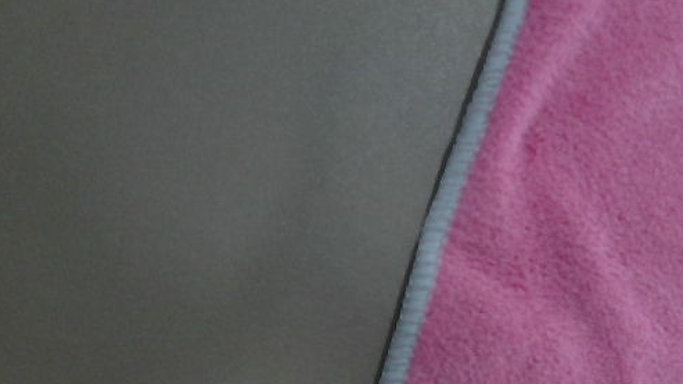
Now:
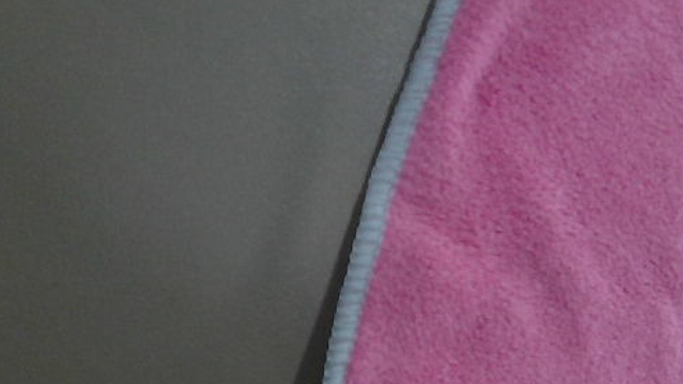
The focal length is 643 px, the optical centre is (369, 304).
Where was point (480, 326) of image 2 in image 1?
[529, 366]
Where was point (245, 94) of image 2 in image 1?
[311, 151]
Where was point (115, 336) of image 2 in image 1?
[190, 381]
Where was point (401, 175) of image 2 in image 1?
[453, 223]
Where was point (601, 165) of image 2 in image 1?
[642, 208]
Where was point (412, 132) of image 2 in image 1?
[464, 182]
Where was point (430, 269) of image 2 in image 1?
[481, 312]
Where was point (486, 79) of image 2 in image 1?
[533, 129]
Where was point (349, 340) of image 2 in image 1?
[399, 381]
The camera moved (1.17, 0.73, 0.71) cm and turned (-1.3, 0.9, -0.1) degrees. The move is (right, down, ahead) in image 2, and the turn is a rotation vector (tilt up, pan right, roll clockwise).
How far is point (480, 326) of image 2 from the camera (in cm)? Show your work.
In image 1: (529, 366)
Lens distortion: small
Without the rotation = (529, 366) rotated by (1.3, -0.9, 0.1) degrees = (518, 351)
Shift in x = 518 − 480 = 38 px
Pixels from centre = 518 − 369 = 149 px
Depth = (focal length × move right − pixels from centre × move ahead) ÷ shift = (643 × 1.17 − 149 × 0.71) ÷ 38 = (752.31 − 105.79) ÷ 38 = 646.52 ÷ 38 = 17.0 cm
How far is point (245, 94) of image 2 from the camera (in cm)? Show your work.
In image 1: (311, 151)
Lens distortion: small
Without the rotation = (311, 151) rotated by (1.3, -0.9, 0.1) degrees = (301, 135)
Shift in x = 301 − 245 = 56 px
Pixels from centre = 301 − 369 = -68 px
Depth = (focal length × move right − pixels from centre × move ahead) ÷ shift = (643 × 1.17 − (-68) × 0.71) ÷ 56 = (752.31 − (-48.28)) ÷ 56 = 800.59 ÷ 56 = 14.3 cm
